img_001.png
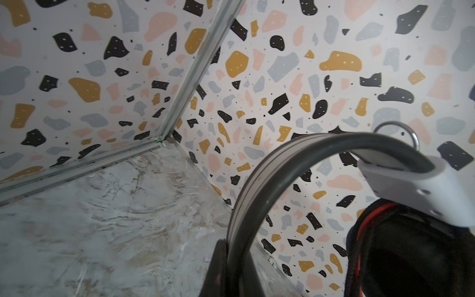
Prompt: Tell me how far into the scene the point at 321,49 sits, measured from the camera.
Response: I'd estimate 353 mm.

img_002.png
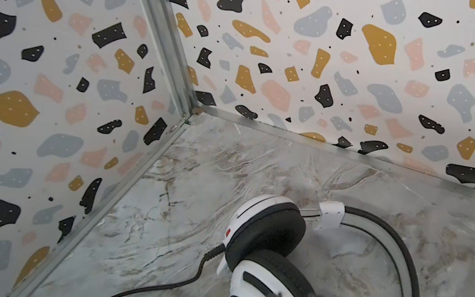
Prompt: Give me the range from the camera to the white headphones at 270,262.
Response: Close to 326 mm.

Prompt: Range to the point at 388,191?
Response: It's about 464 mm away.

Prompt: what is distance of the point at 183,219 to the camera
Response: Roughly 498 mm from the viewpoint.

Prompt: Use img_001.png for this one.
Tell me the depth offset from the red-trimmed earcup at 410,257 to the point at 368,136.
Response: Something like -25 mm.

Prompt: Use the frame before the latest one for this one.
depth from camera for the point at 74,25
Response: Around 241 mm.

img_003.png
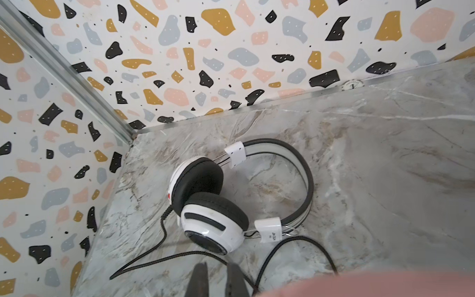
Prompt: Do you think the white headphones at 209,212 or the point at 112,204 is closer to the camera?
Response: The white headphones at 209,212 are in front.

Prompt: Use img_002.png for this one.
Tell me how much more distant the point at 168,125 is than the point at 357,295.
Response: 319 mm behind.

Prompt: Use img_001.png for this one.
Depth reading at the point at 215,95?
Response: 498 mm.

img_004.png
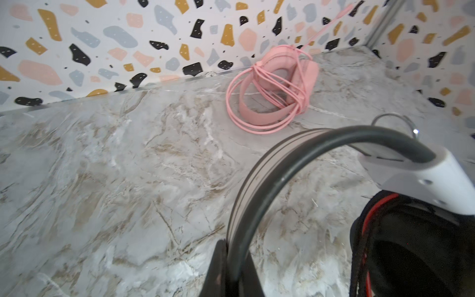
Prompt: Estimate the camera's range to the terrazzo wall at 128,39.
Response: Estimated at 376 mm.

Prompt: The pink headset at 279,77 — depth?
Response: Depth: 382 mm.

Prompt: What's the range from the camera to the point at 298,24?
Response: Somewhere near 492 mm.

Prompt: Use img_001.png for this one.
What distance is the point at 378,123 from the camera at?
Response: 353 mm, roughly.

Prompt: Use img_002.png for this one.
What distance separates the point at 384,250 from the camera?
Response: Maybe 407 mm.

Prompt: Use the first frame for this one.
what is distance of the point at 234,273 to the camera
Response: The point at 234,273 sits about 68 mm away.

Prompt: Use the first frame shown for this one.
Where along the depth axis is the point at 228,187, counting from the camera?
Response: About 589 mm from the camera.

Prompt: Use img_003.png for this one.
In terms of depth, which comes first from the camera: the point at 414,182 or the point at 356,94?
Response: The point at 414,182 is closest.

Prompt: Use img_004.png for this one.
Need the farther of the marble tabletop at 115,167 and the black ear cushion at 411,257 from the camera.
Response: The farther one is the marble tabletop.

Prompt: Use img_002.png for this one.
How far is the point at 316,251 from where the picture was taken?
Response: I'd estimate 425 mm.

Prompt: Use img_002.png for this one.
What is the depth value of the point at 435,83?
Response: Roughly 399 mm.

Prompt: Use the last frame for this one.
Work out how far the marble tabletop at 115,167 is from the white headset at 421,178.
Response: I get 417 mm.

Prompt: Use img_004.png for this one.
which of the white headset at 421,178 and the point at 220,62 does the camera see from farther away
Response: The point at 220,62 is the farther one.

